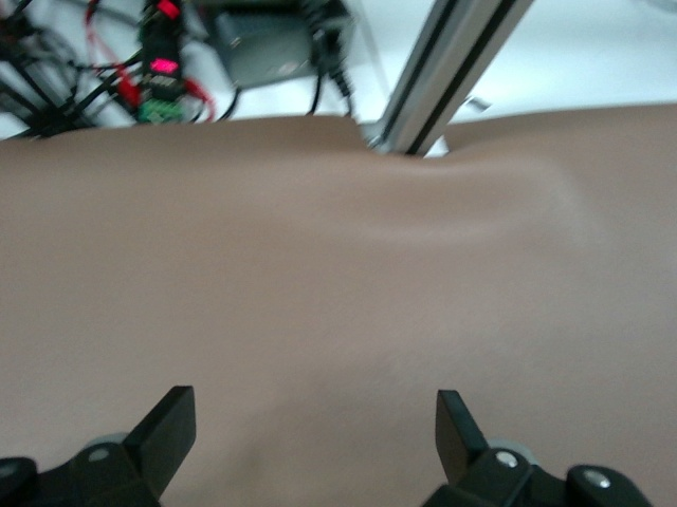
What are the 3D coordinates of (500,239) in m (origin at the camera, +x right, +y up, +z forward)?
(0.144, 0.017, 0.370)

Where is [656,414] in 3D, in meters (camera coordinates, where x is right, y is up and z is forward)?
(0.263, -0.131, 0.340)

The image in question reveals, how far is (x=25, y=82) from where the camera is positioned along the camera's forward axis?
0.32 metres

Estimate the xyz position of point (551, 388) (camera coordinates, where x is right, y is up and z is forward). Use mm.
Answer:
(169, -105, 327)

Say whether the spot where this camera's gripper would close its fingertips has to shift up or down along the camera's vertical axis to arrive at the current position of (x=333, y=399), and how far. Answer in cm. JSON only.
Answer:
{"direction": "down", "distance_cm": 3.7}

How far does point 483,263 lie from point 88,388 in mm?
310

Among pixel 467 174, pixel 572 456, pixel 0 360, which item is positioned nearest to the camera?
pixel 0 360

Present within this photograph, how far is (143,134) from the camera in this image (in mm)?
328

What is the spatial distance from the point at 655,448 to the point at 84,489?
0.40 meters

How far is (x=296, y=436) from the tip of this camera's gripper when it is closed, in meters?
0.12

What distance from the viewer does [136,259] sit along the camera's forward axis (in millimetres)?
291

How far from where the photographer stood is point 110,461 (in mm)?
101

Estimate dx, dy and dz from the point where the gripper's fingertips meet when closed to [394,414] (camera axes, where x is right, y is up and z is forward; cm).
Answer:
(4.8, -5.0, 12.8)

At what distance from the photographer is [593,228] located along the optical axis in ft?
1.32

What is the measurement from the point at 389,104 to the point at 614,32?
44.4cm

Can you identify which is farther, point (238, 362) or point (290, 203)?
point (290, 203)

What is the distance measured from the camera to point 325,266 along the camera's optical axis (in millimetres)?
321

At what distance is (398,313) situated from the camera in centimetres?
32.1

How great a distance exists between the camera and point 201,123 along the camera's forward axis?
0.34 metres

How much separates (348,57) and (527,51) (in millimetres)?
232

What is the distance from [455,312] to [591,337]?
13.0 cm

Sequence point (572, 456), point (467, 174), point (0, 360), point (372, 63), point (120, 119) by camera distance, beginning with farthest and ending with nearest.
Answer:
point (372, 63), point (467, 174), point (120, 119), point (572, 456), point (0, 360)

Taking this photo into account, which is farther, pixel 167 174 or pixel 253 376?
pixel 167 174

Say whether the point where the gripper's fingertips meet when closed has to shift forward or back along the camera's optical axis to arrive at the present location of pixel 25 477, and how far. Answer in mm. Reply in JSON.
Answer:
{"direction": "back", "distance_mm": 69}

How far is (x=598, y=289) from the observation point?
14.74 inches

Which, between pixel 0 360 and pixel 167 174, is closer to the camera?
pixel 0 360

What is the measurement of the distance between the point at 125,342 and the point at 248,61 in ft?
0.84
